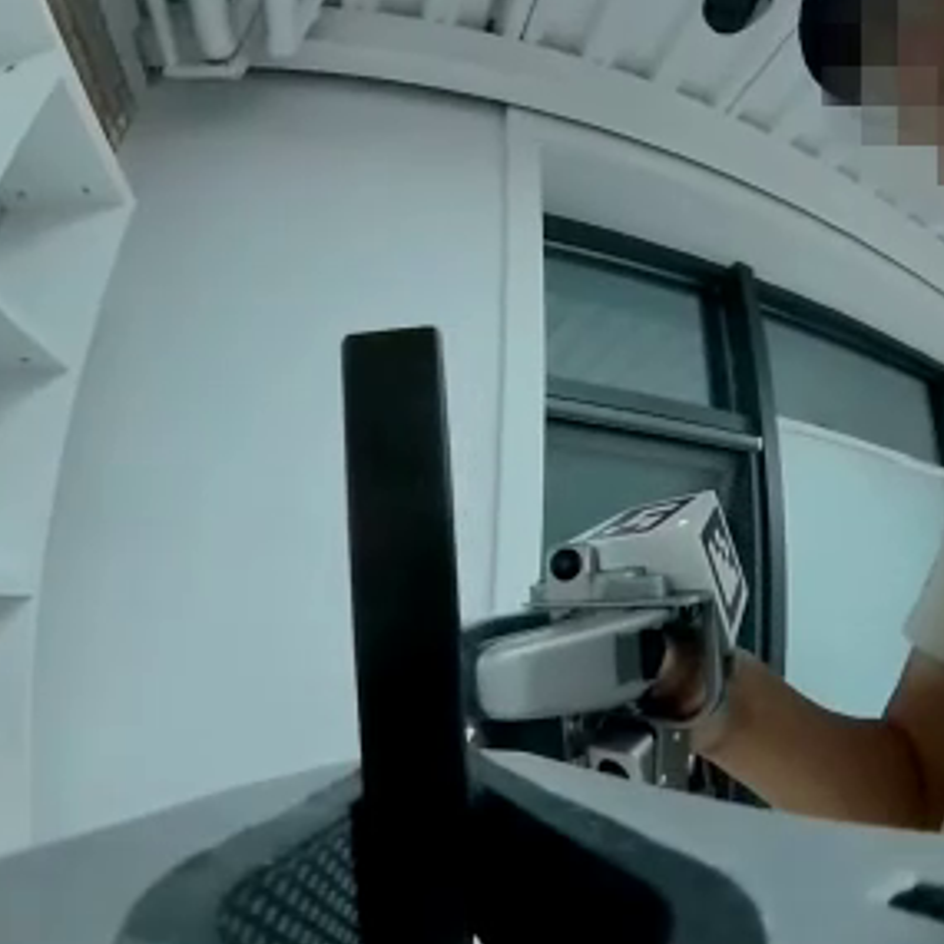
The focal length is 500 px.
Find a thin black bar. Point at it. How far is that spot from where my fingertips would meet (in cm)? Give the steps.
Where the fingertips would meet: pixel (449, 740), depth ≈ 11.0 cm
Thin black bar: pixel (399, 660), depth ≈ 8.8 cm
Ahead = object depth - fingertip depth = 8.8 - 11.0 = -2.2 cm
Right of the fingertips ≈ -1.1 cm
Down from the fingertips ≈ -2.6 cm
Distance = √(ahead² + right² + down²) = √((-2.2)² + (-1.1)² + (-2.6)²) = 3.6 cm
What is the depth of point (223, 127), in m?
1.068
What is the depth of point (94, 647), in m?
0.851
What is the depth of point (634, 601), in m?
0.214
